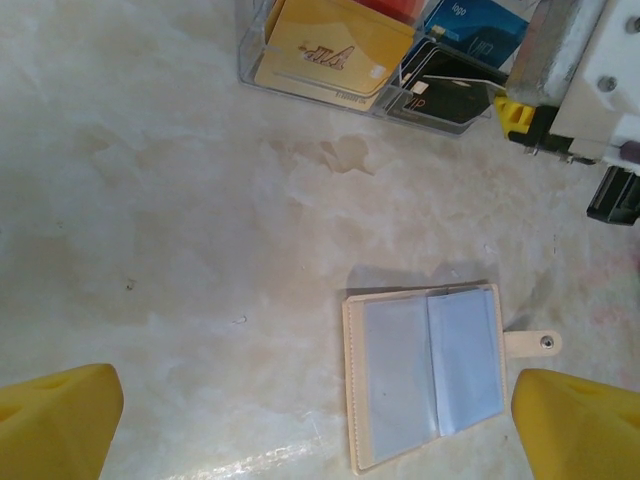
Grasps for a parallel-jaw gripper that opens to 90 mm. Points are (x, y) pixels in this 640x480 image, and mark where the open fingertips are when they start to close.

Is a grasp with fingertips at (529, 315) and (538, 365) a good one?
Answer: Yes

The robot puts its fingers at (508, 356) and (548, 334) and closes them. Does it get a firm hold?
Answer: Yes

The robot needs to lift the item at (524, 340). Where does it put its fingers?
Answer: [[524, 317], [531, 367]]

